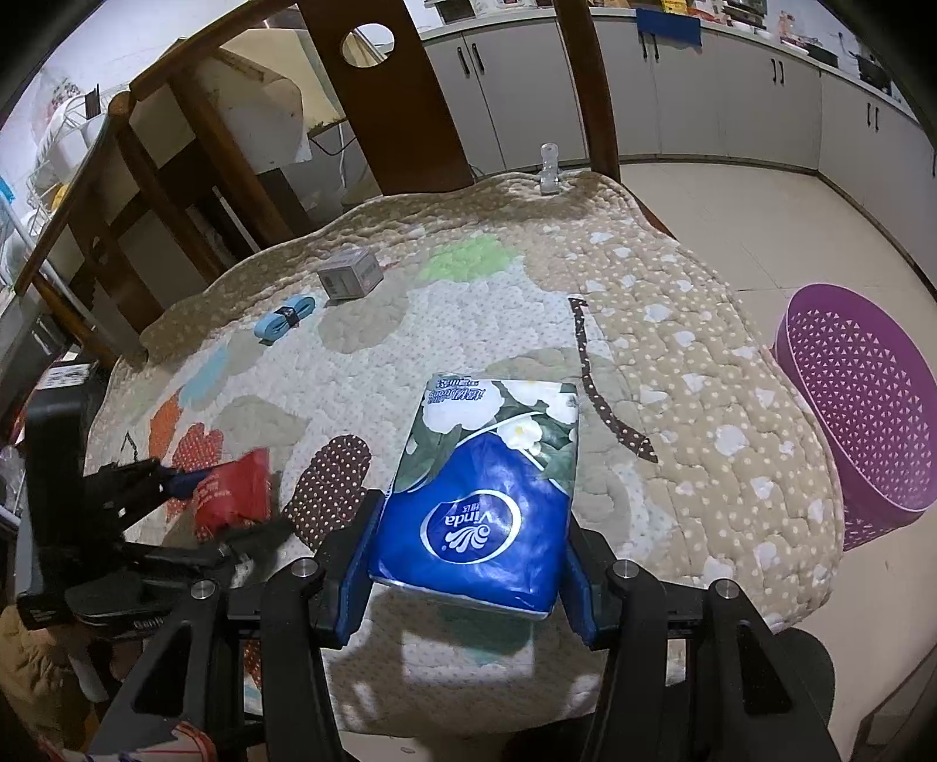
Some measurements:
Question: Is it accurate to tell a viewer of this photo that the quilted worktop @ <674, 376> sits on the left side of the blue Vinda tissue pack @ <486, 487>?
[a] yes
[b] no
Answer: b

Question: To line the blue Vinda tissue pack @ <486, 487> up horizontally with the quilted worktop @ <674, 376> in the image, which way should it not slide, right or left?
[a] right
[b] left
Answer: b

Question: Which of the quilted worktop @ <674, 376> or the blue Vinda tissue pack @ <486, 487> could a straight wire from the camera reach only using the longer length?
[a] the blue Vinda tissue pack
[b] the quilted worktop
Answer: b

